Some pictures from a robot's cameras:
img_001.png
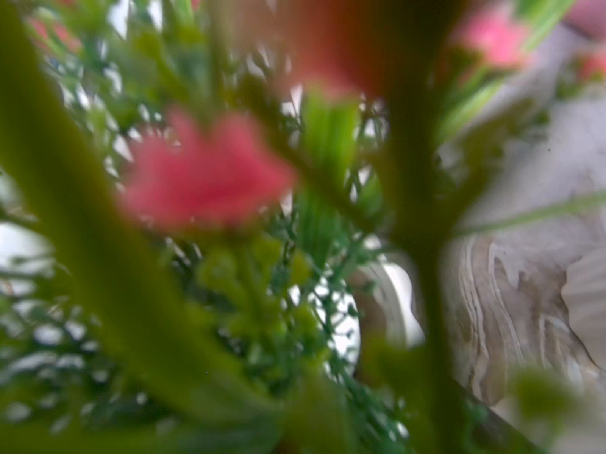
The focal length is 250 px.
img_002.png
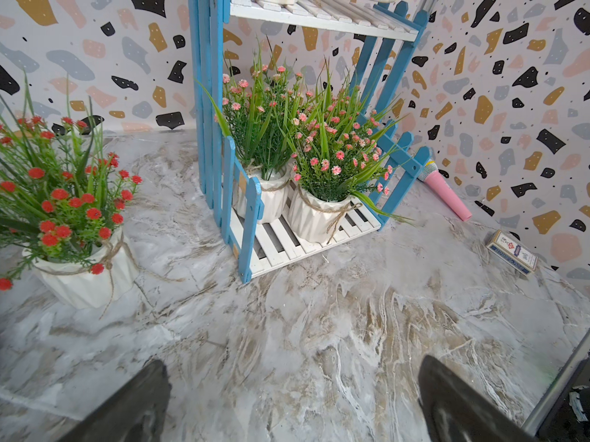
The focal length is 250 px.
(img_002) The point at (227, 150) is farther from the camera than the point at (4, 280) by 11.8 centimetres.
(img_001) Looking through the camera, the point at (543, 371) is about 14.7 centimetres away.
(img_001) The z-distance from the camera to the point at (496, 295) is 16.6 centimetres.
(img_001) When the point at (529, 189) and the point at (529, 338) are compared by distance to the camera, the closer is the point at (529, 338).
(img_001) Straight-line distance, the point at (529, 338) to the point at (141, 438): 19.9 centimetres.
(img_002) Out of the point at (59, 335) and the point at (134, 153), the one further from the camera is the point at (134, 153).
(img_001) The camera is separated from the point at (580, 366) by 15.0 centimetres.
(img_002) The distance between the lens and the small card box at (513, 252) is 52.0 centimetres.
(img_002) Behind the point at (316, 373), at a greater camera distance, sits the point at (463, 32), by 33.6 centimetres.
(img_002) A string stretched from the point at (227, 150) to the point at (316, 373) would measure 27.2 centimetres.
